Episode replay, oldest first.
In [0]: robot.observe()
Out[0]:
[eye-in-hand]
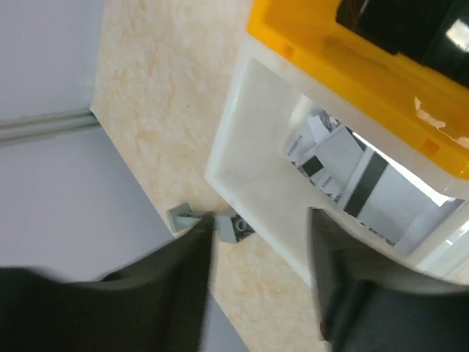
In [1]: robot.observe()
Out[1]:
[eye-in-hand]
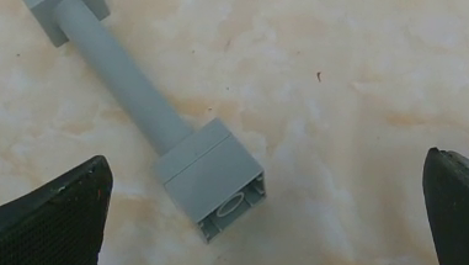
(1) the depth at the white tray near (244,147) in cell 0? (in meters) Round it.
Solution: It's about 0.25 m away.
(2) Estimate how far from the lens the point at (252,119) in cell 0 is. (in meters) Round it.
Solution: Approximately 0.23 m.
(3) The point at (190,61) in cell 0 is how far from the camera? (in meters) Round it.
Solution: I'd estimate 0.36 m.
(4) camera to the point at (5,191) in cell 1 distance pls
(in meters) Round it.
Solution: I'd estimate 0.23 m.
